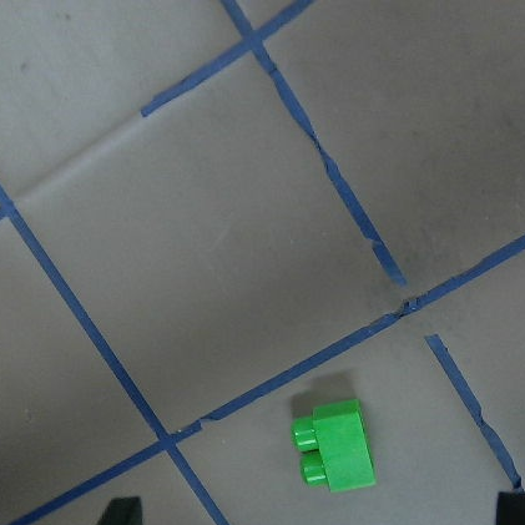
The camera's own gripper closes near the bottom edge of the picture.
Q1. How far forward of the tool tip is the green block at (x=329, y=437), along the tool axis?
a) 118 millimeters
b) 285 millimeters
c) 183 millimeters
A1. b

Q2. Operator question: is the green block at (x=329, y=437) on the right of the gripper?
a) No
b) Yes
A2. b

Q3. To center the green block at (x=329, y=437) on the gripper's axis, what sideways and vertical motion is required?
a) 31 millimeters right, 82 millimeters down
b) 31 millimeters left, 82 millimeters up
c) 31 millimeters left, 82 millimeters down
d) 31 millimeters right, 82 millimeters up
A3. a

